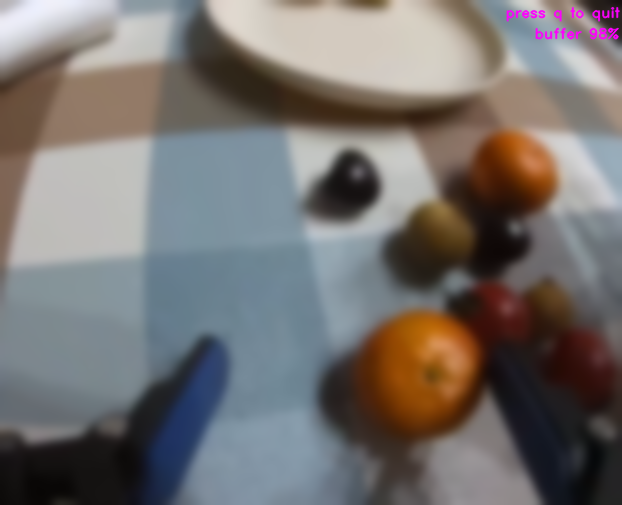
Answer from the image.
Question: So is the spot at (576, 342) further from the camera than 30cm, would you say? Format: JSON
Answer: {"result": false}

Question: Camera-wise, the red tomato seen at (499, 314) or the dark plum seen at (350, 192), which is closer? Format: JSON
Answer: {"result": "red tomato"}

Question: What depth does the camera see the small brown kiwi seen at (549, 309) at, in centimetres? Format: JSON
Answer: {"result_cm": 14.9}

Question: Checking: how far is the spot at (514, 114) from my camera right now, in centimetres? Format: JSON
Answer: {"result_cm": 24.3}

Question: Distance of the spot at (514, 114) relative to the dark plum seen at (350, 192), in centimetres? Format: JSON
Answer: {"result_cm": 15.7}

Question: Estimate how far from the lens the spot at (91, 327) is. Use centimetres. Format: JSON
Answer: {"result_cm": 14.2}

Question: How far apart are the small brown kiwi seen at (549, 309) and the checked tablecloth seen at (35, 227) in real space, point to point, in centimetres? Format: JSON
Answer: {"result_cm": 22.9}

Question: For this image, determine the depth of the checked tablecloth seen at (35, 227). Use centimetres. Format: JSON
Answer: {"result_cm": 15.8}

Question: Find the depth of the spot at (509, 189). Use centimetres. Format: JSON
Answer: {"result_cm": 17.1}

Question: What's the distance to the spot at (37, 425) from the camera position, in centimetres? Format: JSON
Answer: {"result_cm": 11.9}

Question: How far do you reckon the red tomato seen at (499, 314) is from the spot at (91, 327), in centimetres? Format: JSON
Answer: {"result_cm": 15.2}

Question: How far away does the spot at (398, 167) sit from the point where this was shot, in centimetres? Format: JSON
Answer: {"result_cm": 20.1}

